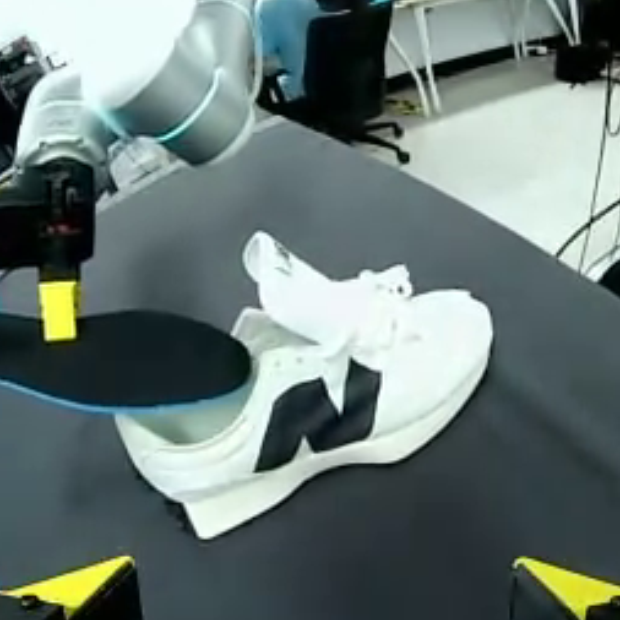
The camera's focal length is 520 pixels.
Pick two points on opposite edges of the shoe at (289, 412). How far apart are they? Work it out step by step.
Actual size: about 25.4 cm
Edges: (197, 536), (399, 268)
Size in the image = sqrt((399 - 197)^2 + (536 - 268)^2) = 336 px
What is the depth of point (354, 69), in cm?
207.9
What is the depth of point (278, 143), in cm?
94.6
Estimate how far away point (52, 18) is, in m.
2.185
